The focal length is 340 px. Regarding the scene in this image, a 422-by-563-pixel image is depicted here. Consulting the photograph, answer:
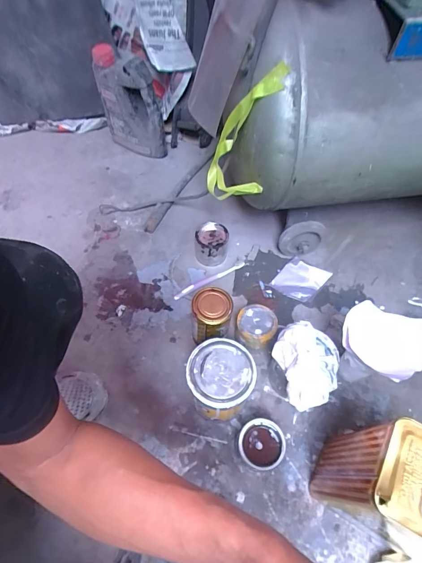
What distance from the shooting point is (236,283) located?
2.539 feet

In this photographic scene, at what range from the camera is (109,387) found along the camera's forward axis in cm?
64.0

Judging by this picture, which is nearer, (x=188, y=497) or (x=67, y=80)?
(x=188, y=497)

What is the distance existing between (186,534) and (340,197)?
21.58 inches

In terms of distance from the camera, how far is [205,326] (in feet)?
1.968

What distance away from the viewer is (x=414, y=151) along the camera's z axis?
1.729 feet

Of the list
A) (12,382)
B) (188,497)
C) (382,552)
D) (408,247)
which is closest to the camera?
(12,382)

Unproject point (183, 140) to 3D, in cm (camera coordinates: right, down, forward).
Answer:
(-8.7, -44.4, 105.7)

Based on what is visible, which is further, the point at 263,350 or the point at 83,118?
the point at 83,118

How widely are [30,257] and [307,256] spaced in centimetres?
63.9

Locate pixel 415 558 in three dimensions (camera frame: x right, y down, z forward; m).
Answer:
(0.297, 0.401, 0.488)

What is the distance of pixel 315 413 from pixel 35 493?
48.0cm

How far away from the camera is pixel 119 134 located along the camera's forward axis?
991 millimetres

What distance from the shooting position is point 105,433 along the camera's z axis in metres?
0.329

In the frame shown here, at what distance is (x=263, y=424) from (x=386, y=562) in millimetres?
260

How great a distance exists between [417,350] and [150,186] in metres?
0.736

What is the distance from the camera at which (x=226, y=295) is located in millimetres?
603

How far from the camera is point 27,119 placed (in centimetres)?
107.5

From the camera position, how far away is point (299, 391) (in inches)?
20.41

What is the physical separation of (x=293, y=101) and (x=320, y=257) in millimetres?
428

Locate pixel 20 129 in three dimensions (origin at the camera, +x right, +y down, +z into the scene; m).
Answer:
(-0.593, -0.473, 1.046)

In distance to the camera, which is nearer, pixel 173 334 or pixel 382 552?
pixel 382 552

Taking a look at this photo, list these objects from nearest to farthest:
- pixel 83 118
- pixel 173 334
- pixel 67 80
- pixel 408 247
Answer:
pixel 173 334 → pixel 408 247 → pixel 67 80 → pixel 83 118
